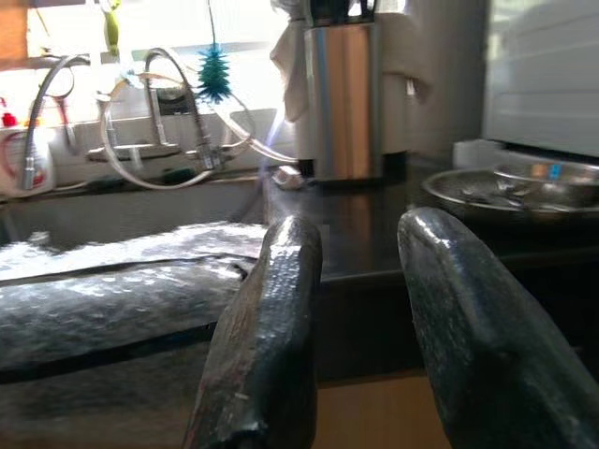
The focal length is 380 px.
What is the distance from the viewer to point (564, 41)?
0.476 meters

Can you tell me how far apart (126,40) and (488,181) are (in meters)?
0.650

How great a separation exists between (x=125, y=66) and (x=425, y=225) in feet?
2.466

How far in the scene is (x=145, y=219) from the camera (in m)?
0.750

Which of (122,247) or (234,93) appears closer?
(122,247)

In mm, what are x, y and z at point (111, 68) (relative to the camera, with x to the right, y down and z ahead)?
(-352, -287, 702)

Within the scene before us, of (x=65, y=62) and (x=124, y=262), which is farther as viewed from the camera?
(x=65, y=62)

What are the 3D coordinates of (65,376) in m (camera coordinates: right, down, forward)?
(-0.164, 0.110, 0.263)

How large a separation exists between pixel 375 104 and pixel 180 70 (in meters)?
0.313

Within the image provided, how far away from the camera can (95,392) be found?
0.267 m

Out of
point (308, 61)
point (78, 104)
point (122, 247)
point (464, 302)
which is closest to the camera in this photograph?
point (464, 302)

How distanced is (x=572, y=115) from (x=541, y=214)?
0.850ft

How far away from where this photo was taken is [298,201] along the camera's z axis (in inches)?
20.56

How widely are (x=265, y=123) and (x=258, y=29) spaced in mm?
183

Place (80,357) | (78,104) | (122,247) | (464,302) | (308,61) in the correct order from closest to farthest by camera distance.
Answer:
1. (464,302)
2. (80,357)
3. (122,247)
4. (308,61)
5. (78,104)

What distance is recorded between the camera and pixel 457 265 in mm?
67

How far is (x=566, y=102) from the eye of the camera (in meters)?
0.482

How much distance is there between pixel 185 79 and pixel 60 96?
0.336 m

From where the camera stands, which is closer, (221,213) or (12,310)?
(12,310)

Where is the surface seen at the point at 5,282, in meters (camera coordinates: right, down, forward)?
(-0.224, 0.047, 0.284)

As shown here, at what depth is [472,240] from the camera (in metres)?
0.074

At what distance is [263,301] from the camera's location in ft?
0.204

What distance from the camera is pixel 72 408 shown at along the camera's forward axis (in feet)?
0.882
